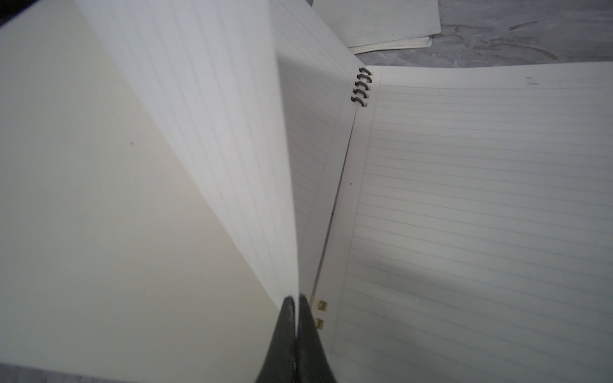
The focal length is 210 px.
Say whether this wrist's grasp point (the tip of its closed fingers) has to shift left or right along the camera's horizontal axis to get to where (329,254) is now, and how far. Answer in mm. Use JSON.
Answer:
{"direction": "right", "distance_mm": 23}

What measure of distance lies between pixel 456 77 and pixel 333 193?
0.166 m

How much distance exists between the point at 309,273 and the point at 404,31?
0.923 feet

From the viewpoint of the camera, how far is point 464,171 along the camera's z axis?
0.166 metres

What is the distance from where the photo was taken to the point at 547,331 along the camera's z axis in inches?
4.57

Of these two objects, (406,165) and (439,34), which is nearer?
(406,165)

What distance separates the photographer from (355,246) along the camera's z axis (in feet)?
0.521

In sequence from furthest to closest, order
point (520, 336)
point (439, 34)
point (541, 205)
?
point (439, 34) > point (541, 205) > point (520, 336)

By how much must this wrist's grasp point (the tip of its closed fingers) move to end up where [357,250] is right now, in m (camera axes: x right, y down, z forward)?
(0.043, -0.008, 0.062)

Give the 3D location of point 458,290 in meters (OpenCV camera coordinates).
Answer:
(0.099, 0.059, 0.133)

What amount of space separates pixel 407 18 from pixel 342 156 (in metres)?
0.208

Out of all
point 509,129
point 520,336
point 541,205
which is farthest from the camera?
point 509,129

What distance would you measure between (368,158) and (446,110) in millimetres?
84

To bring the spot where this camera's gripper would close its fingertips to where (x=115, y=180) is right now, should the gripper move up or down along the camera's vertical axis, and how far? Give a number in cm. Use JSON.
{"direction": "up", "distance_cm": 5.4}

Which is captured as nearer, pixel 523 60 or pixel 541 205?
pixel 541 205

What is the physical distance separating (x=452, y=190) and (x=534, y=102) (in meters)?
0.106

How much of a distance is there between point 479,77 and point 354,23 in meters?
0.165

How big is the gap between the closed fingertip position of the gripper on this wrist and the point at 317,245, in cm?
7.2

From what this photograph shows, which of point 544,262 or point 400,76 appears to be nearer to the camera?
point 544,262

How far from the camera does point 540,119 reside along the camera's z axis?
0.556 ft

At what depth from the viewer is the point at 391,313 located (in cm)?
13.5

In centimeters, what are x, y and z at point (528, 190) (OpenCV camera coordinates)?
(16.0, 0.1, 14.9)

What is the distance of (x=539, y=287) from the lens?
4.91 inches

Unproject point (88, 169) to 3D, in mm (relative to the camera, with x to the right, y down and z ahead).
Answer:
(-93, -8, 95)

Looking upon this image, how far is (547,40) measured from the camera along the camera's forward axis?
0.204 metres

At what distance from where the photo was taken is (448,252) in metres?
0.143

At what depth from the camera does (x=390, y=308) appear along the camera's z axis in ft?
0.449
